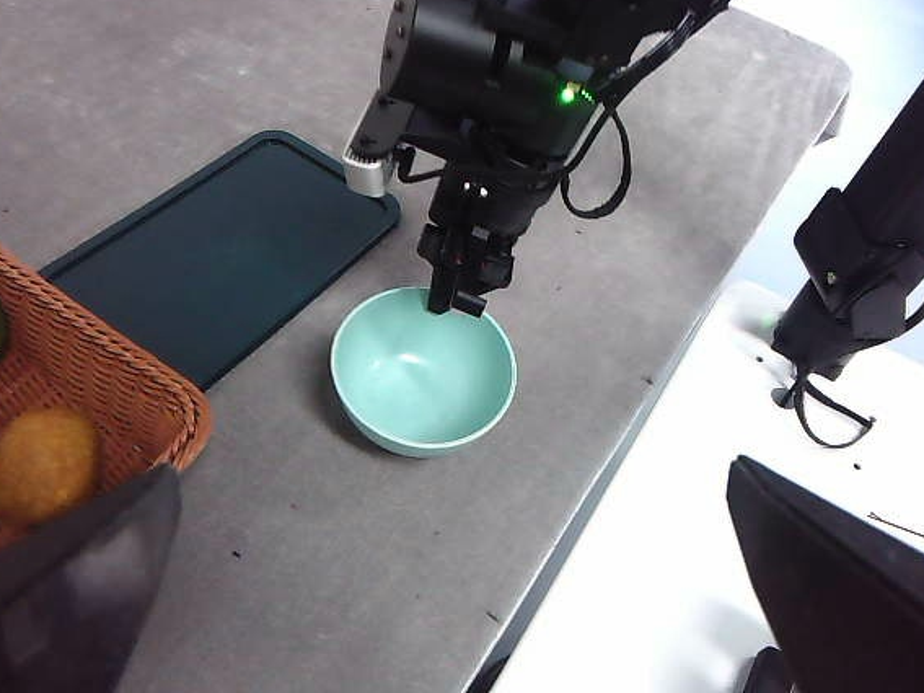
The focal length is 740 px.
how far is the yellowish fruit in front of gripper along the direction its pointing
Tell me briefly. 0.250m in the pointing direction.
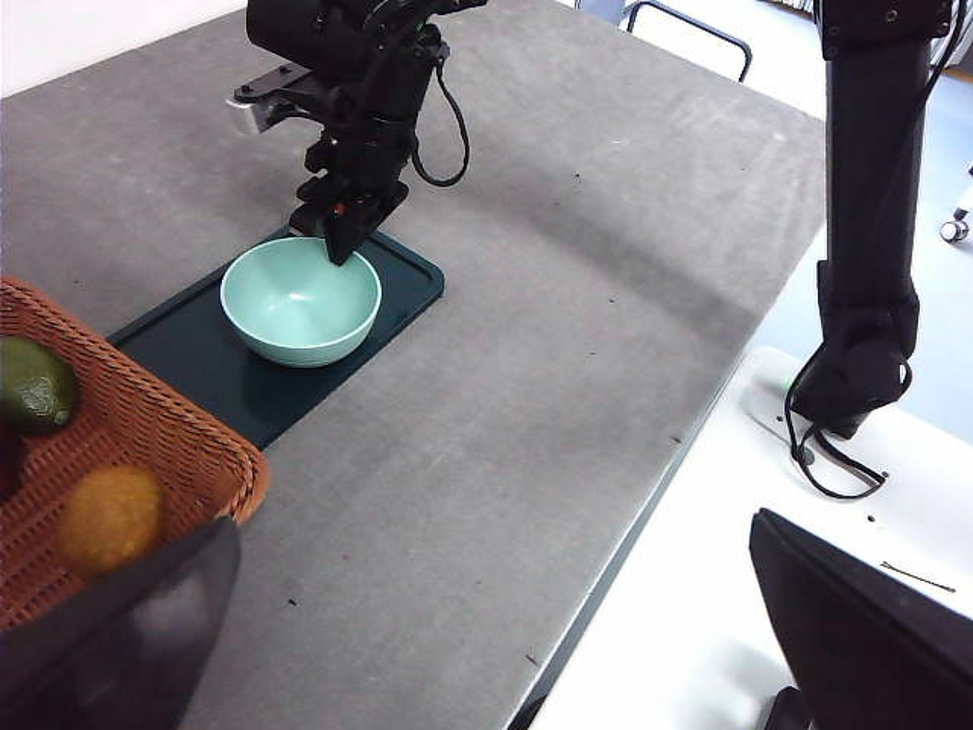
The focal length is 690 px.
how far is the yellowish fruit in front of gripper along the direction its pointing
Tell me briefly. 0.249m in the pointing direction.
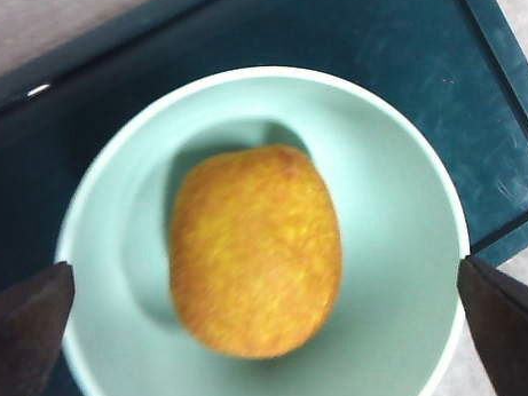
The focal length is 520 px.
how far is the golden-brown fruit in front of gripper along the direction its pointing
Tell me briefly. 0.032m in the pointing direction.
